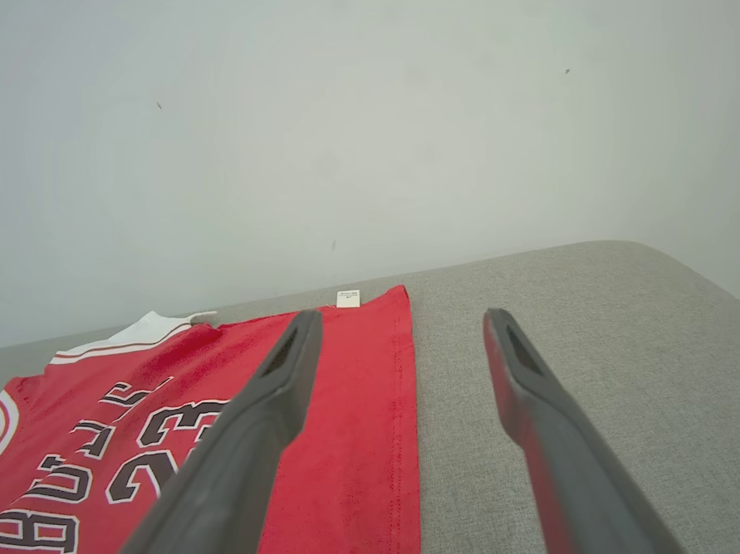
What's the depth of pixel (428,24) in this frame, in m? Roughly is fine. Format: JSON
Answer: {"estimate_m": 0.52}
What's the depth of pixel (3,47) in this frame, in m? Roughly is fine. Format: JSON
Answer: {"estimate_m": 0.55}
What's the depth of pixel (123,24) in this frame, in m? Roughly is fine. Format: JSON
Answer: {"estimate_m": 0.53}
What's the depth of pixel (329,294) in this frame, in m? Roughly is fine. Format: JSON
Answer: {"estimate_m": 0.51}
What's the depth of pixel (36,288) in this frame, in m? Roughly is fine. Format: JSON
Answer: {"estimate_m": 0.70}
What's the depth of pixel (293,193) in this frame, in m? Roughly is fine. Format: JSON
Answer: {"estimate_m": 0.62}
